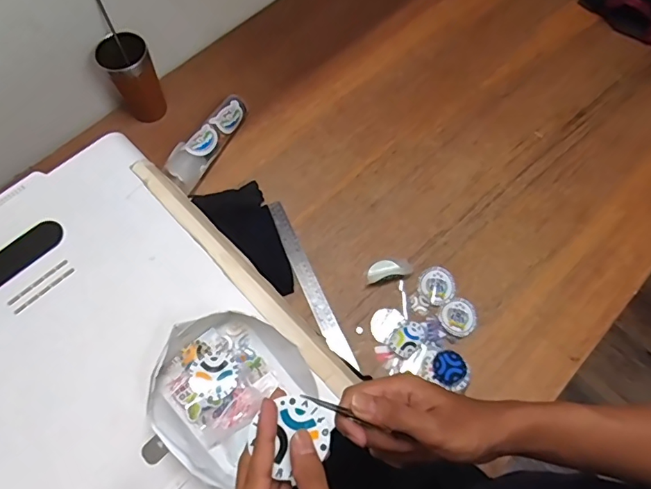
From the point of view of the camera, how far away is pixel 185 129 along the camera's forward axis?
91.6cm

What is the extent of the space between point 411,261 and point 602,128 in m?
0.458

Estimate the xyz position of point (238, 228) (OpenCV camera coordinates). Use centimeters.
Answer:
(-14.2, -2.5, 77.7)

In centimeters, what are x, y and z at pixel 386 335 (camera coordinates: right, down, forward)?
(9.4, 14.2, 74.3)

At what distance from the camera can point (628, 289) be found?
0.792 meters

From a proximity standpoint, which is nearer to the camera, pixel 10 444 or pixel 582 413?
pixel 582 413

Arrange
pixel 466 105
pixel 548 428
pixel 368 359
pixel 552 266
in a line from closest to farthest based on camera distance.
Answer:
pixel 548 428 < pixel 368 359 < pixel 552 266 < pixel 466 105

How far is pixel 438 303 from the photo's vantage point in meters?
0.761

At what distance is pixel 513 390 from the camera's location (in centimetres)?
70.9

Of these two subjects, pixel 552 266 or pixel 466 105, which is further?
pixel 466 105

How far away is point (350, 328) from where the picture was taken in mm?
746

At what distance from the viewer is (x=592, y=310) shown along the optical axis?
2.552 ft

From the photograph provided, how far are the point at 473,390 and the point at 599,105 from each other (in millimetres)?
594

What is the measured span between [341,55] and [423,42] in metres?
0.169

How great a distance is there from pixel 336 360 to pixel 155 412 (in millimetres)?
208

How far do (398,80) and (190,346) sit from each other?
653 millimetres

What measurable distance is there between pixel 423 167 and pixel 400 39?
0.948 feet

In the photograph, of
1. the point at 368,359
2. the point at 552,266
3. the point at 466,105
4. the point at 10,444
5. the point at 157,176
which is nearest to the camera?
the point at 10,444

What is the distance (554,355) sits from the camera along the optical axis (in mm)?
732

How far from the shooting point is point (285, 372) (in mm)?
555

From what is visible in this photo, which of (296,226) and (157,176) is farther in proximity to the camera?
(296,226)

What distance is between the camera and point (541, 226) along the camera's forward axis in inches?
32.41

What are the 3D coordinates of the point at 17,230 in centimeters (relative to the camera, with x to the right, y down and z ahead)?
(-39.7, -1.8, 61.6)
